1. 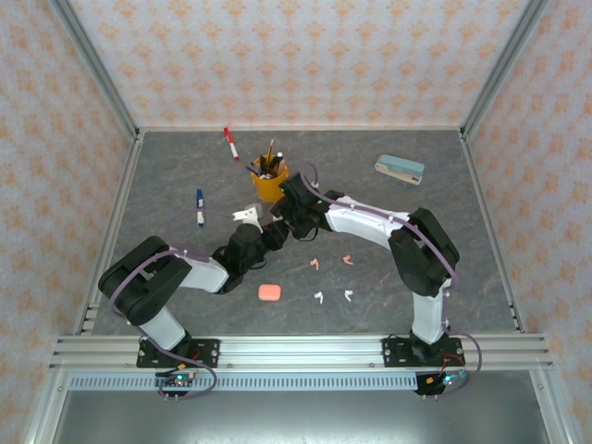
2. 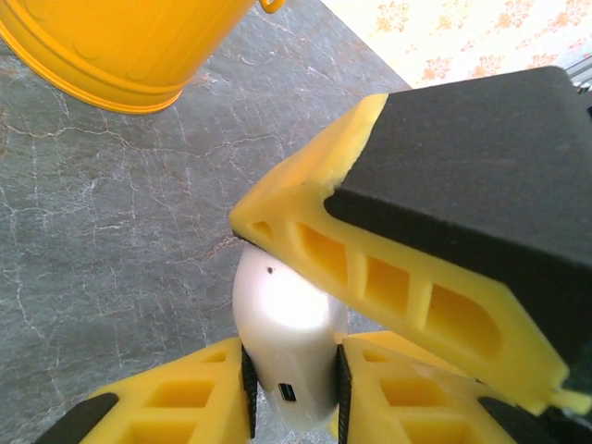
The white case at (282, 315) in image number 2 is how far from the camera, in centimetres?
7.2
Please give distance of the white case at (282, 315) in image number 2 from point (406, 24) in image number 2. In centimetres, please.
57.6
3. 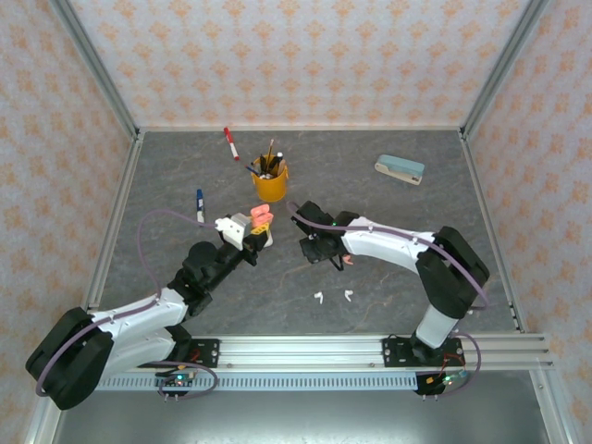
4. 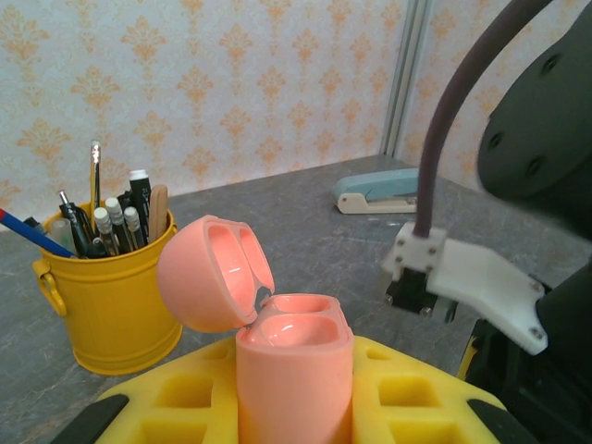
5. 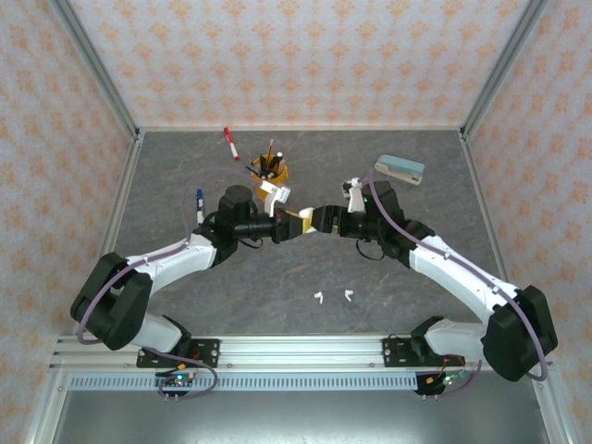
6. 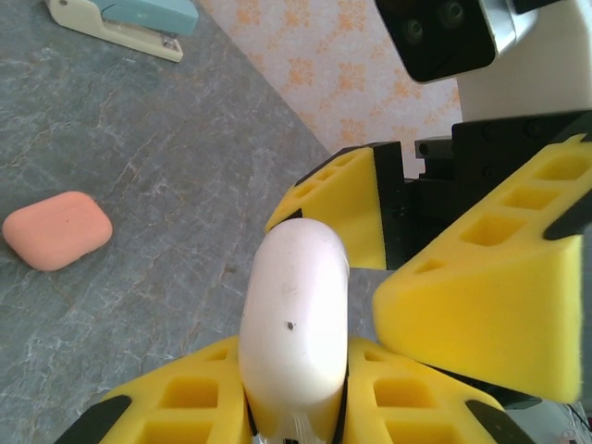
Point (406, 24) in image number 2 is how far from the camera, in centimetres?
52.8
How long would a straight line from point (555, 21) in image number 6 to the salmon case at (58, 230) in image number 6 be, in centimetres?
26.7
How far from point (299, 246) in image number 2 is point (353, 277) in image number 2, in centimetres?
1.2
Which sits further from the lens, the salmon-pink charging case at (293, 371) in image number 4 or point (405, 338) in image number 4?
point (405, 338) in image number 4
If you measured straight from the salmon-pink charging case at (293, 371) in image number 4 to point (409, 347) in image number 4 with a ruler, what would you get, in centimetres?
32.2
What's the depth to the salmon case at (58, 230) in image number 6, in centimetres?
23.1
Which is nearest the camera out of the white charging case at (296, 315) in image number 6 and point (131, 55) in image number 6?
white charging case at (296, 315) in image number 6
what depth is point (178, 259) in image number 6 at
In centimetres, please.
30.7
